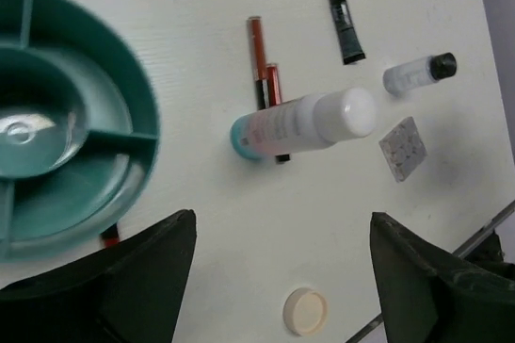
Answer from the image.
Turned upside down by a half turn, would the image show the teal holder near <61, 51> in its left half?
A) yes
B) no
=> B)
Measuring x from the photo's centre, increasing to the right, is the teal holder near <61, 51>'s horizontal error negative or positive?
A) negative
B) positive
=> A)
